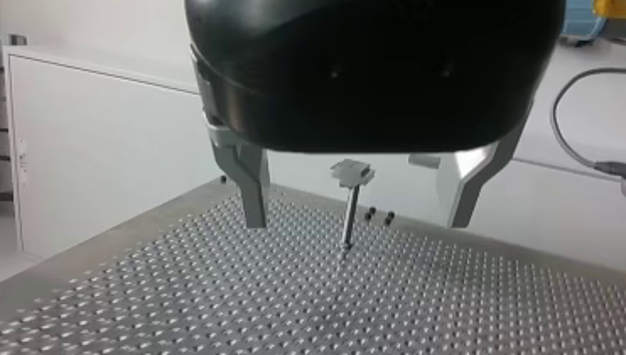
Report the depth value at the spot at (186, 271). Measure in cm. about 54.0 centimeters
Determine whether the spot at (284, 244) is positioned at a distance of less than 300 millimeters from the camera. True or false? false
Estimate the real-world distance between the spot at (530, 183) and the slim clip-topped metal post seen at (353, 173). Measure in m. about 0.710 meters
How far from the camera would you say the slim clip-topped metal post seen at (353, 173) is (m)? about 0.577 meters
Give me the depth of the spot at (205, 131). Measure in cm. about 140.9 centimeters
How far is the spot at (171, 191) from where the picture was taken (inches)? about 59.2 inches
